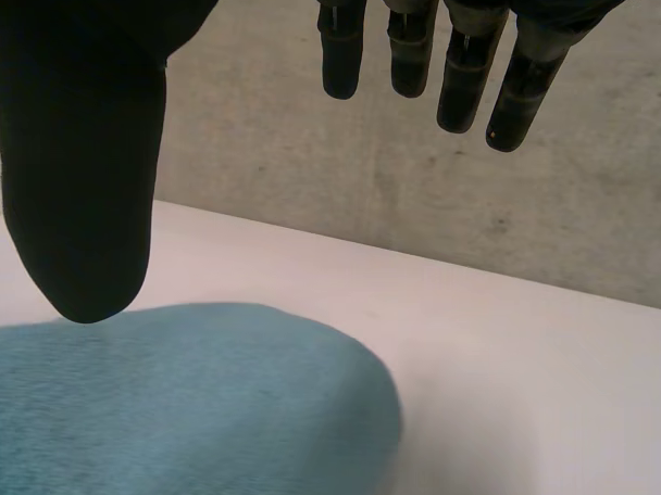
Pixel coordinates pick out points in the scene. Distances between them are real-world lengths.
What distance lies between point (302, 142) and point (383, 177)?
0.511 ft

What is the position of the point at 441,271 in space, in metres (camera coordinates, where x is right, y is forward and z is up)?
(0.161, 0.624, -0.035)

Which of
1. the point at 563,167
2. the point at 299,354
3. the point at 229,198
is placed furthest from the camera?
the point at 229,198

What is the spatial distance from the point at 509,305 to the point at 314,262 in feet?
0.872

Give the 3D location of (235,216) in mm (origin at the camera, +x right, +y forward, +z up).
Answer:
(-186, 838, 61)

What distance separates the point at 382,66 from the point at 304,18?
0.154 metres

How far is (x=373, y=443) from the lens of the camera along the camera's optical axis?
0.279 m

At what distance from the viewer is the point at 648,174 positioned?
21.10 inches

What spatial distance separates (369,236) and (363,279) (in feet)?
0.552

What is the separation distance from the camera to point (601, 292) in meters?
0.589

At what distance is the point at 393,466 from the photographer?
0.889 feet

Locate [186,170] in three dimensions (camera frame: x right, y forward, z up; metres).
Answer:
(-0.293, 0.865, 0.156)

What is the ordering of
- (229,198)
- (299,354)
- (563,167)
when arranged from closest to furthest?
(299,354)
(563,167)
(229,198)

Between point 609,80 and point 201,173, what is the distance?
0.683 meters

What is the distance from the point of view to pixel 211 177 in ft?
2.756

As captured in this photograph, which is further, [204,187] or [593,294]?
[204,187]

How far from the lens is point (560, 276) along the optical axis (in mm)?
607

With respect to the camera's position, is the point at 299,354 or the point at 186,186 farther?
the point at 186,186

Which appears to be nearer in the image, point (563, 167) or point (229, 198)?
point (563, 167)

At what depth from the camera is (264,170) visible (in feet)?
2.565

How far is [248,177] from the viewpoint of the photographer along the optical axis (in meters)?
0.800

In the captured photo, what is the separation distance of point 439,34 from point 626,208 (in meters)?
0.343

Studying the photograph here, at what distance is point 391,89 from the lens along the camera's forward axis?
0.648 meters
